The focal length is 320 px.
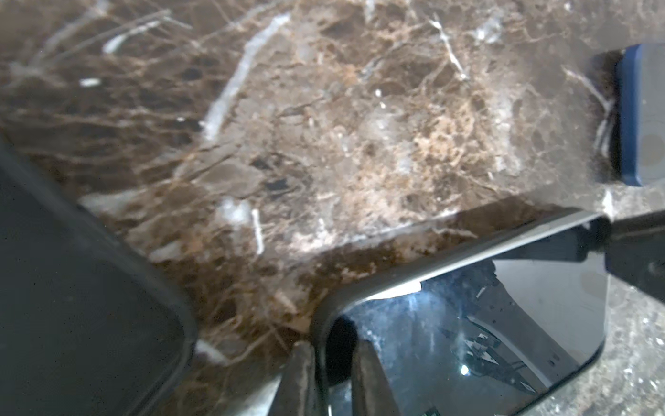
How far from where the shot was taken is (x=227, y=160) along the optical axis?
0.089m

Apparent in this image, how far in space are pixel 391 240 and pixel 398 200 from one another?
1.4cm

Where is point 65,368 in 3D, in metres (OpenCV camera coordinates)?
(-0.062, 0.034, 0.077)

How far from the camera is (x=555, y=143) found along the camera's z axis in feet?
0.498

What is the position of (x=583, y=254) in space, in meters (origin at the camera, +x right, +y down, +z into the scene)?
(0.114, 0.019, 0.149)

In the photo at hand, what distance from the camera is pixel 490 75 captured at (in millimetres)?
128

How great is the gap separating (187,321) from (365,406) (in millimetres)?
45

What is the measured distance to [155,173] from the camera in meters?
0.082

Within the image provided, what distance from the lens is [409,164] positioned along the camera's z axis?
4.56 inches

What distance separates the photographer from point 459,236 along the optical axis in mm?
131

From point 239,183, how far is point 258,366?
0.171 feet

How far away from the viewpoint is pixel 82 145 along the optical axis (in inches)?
2.92

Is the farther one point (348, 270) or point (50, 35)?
point (348, 270)

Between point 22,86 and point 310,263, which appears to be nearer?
point 22,86

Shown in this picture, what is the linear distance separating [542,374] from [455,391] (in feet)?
0.171

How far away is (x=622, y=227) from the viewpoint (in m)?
0.140

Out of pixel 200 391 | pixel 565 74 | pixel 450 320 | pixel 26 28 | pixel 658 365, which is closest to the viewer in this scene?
pixel 26 28

